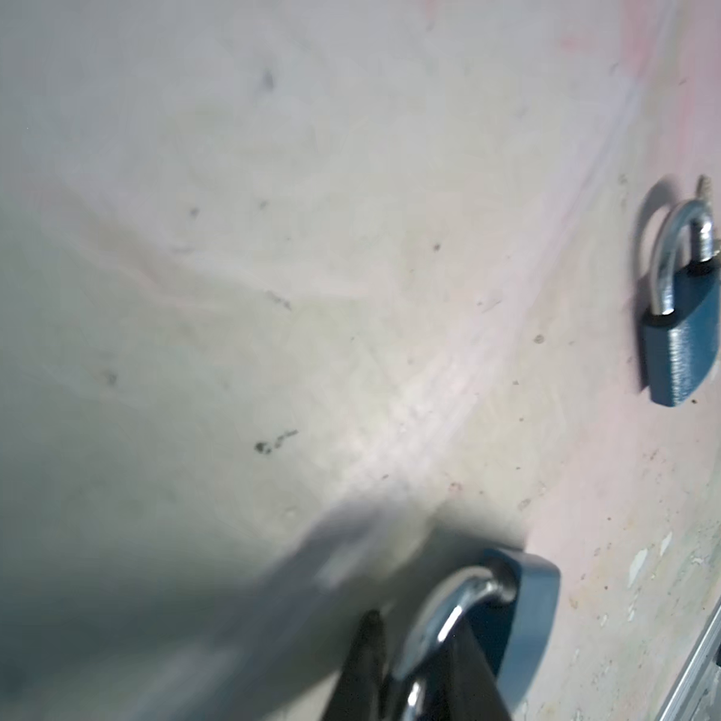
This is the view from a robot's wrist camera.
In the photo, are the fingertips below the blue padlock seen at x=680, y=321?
Yes.

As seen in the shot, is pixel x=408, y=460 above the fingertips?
Yes.

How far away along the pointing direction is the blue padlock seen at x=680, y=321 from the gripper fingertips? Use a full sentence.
The approach-axis offset between the TCP and the blue padlock seen at x=680, y=321 is 6 centimetres.

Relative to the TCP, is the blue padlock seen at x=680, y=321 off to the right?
Yes

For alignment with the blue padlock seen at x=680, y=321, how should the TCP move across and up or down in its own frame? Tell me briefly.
Go 9 centimetres right and 5 centimetres up.

